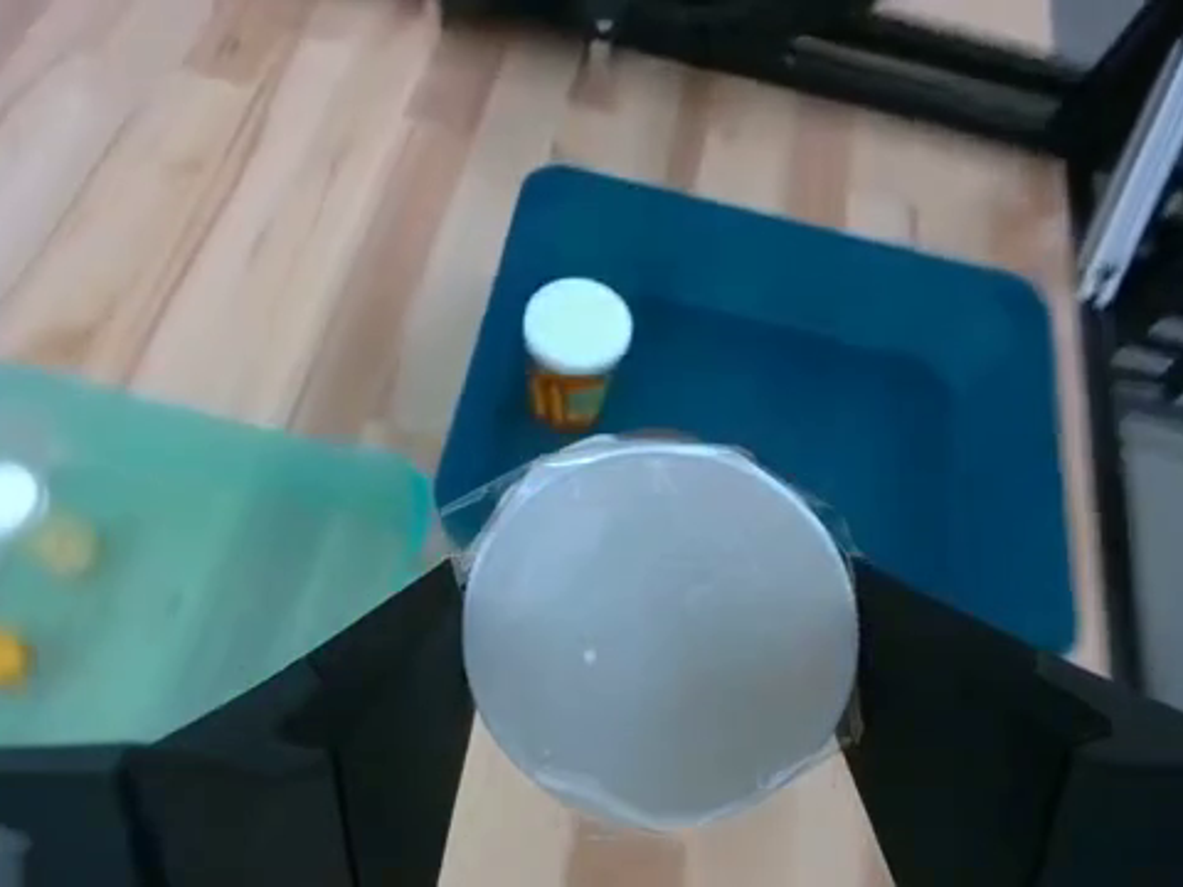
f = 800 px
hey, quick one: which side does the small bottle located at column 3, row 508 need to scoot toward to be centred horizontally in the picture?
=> right
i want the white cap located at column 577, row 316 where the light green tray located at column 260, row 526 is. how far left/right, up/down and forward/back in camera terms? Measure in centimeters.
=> 14 to the left / 9 down / 1 forward
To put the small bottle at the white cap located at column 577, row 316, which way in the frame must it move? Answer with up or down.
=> up
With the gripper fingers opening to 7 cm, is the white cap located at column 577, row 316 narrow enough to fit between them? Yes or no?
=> yes
